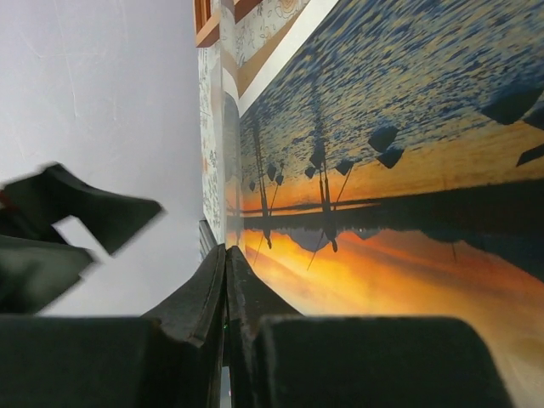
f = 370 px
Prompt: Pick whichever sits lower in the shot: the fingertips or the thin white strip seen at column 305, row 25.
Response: the fingertips

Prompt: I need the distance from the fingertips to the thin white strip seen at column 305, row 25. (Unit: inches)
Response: 5.9 inches

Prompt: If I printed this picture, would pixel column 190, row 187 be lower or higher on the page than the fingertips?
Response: higher

